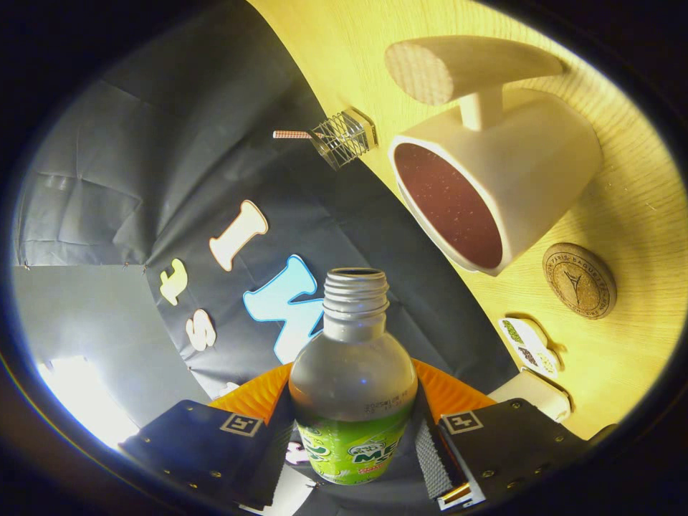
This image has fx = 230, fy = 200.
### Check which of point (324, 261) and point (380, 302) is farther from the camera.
point (324, 261)

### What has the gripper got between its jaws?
It is holding a silver bottle with a green label and no cap.

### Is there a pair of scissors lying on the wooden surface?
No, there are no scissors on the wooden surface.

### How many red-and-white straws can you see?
Just one.

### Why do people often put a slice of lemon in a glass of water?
To add some flavour.

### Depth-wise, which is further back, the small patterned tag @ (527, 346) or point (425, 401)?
small patterned tag @ (527, 346)

